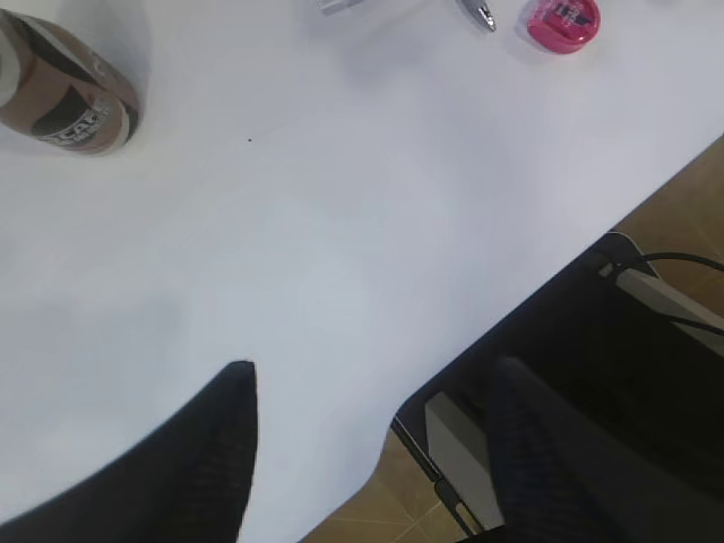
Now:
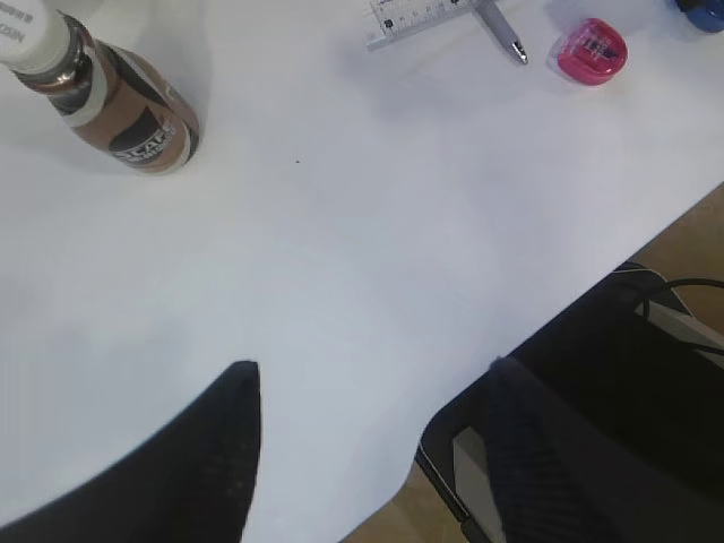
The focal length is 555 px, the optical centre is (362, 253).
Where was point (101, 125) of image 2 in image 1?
[19, 107]
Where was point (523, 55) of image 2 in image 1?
[490, 21]
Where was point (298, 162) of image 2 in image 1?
[250, 140]
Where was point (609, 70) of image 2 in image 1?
[581, 38]
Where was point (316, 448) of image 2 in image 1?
[278, 442]
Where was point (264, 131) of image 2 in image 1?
[211, 106]
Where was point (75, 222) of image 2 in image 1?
[6, 209]
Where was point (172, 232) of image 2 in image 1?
[115, 219]
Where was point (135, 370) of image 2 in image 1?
[81, 368]
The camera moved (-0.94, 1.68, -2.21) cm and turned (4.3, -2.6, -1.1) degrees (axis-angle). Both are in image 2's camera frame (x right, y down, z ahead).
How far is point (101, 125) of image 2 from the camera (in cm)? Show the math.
In image 1: (19, 107)
Lens distortion: small
With the camera's turn undone = (19, 107) rotated by (-4.3, 2.6, 1.1) degrees = (61, 148)
Disparity in x = 61 - 101 = -40 px
Pixels from centre = 61 - 362 = -301 px
Depth = (focal length * move right - pixels from centre * move ahead) / disparity = (555 * (-0.94) - (-301) * (-2.21)) / (-40) = (-521.7 - 665.21) / (-40) = -1186.91 / (-40) = 29.7 cm
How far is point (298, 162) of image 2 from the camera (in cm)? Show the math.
In image 1: (250, 140)
Lens distortion: small
With the camera's turn undone = (250, 140) rotated by (-4.3, 2.6, 1.1) degrees = (279, 182)
Disparity in y = 182 - 162 = 20 px
Pixels from centre = 182 - 253 = -71 px
Depth = (focal length * move down - pixels from centre * move ahead) / disparity = (555 * 1.68 - (-71) * (-2.21)) / 20 = (932.4 - 156.91) / 20 = 775.49 / 20 = 38.8 cm
